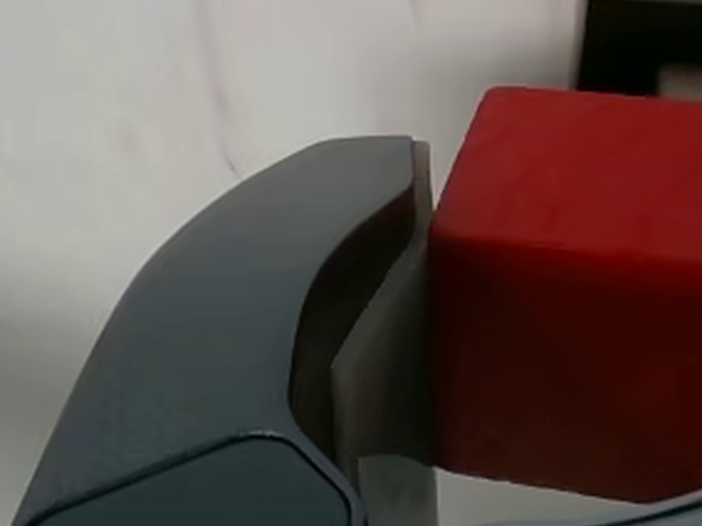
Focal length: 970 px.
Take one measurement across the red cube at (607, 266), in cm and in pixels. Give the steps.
Physical size ≈ 5.2 cm
Edge pixels: (587, 493), (623, 97)
Size in pixels = √((623 - 587)² + (493 - 97)²) = 398 px
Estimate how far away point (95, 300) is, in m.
0.260
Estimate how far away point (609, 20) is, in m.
0.191
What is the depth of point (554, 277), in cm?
10.8
